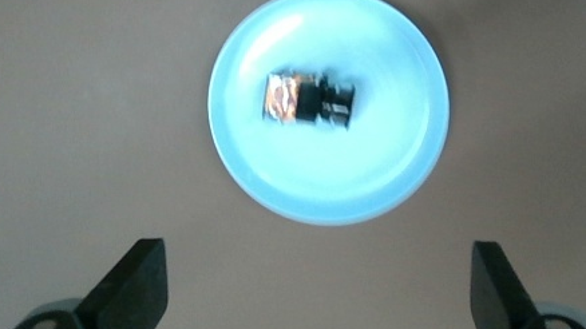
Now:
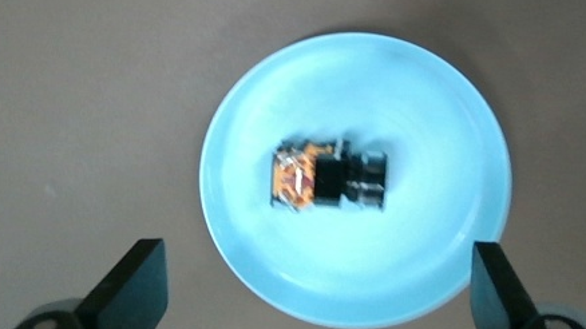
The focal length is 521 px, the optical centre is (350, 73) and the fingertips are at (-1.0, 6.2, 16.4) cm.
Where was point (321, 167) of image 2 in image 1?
[304, 90]
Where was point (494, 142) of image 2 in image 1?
[440, 89]
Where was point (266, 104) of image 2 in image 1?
[265, 40]
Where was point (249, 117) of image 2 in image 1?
[250, 48]
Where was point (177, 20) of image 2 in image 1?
out of view
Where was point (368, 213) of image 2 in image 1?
[337, 131]
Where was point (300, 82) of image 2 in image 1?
[294, 24]
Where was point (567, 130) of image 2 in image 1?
[498, 87]
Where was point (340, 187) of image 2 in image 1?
[316, 108]
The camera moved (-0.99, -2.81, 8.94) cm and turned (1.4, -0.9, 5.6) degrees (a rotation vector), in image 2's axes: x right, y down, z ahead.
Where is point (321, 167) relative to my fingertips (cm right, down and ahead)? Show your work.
Same point in image 1: (304, 90)
Lens distortion: small
Corrected for the turn = (304, 90) rotated by (-1.4, 0.9, -5.6) degrees = (315, 107)
Disparity in y = 107 - 167 = -60 px
Pixels from centre = 107 - 73 = 34 px
Depth = (focal length * move down - pixels from centre * move ahead) / disparity = (521 * (-2.81) - 34 * 8.94) / (-60) = (-1464.01 - 303.96) / (-60) = -1767.97 / (-60) = 29.5 cm
Right of the camera = (x - centre x) * depth / focal length = (321 - 350) * 29.5 / 521 = -1.6 cm
Down from the camera = (y - centre y) * depth / focal length = (167 - 73) * 29.5 / 521 = 5.3 cm
Offset = (right, down, depth) - fingertips = (-1.6, 5.3, 29.5) - (-1.0, 6.2, 16.4) = (-0.6, -0.9, 13.1) cm
If I closed now, would that point be between the fingertips? no
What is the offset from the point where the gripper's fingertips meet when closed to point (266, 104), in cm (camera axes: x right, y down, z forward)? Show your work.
Same point in image 1: (265, 40)
Lens distortion: small
Corrected for the turn = (265, 40) rotated by (-1.4, 0.9, -5.6) degrees = (271, 61)
Disparity in y = 61 - 104 = -43 px
Pixels from centre = 61 - 73 = -12 px
Depth = (focal length * move down - pixels from centre * move ahead) / disparity = (521 * (-2.81) - (-12) * 8.94) / (-43) = (-1464.01 - (-107.28)) / (-43) = -1356.73 / (-43) = 31.6 cm
Right of the camera = (x - centre x) * depth / focal length = (266 - 350) * 31.6 / 521 = -5.1 cm
Down from the camera = (y - centre y) * depth / focal length = (104 - 73) * 31.6 / 521 = 1.9 cm
Offset = (right, down, depth) - fingertips = (-5.1, 1.9, 31.6) - (-1.0, 6.2, 16.4) = (-4.1, -4.3, 15.2) cm
If I closed now, would that point be between the fingertips? no
